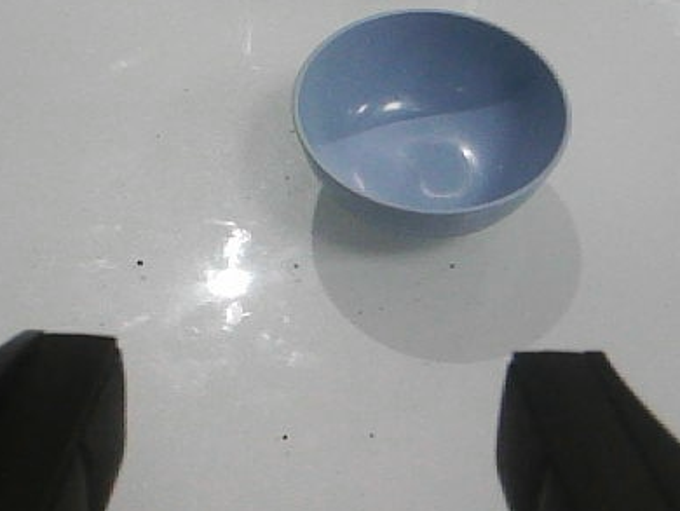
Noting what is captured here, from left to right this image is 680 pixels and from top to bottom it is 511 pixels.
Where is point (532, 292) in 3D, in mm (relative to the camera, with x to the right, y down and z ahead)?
(94, 18, 421)

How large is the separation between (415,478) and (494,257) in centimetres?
12.0

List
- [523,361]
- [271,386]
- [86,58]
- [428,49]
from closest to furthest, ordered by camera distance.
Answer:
[523,361] → [271,386] → [428,49] → [86,58]

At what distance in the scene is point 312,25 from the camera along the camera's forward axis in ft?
1.724

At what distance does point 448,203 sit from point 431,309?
0.061 m

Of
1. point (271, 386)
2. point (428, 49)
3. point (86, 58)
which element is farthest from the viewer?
point (86, 58)

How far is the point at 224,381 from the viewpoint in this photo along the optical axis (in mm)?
394

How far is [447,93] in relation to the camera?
47.2 cm

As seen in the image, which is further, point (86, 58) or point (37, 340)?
point (86, 58)

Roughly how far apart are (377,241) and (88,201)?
0.155 meters

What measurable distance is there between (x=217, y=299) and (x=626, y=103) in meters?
0.259

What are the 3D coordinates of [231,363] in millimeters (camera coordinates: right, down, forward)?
(-51, 50, 399)

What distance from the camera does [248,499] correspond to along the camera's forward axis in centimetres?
36.6

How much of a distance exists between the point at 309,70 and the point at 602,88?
18.3 centimetres

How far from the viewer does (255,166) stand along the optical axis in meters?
0.463

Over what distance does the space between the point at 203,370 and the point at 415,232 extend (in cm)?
11.7

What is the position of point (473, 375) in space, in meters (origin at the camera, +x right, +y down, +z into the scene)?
(0.061, 0.055, 0.397)

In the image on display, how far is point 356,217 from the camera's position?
410mm

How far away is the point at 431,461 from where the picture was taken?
0.376 m

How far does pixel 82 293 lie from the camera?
419mm

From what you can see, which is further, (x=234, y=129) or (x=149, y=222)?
(x=234, y=129)

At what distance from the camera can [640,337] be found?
407 millimetres

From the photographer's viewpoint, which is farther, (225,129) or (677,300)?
(225,129)
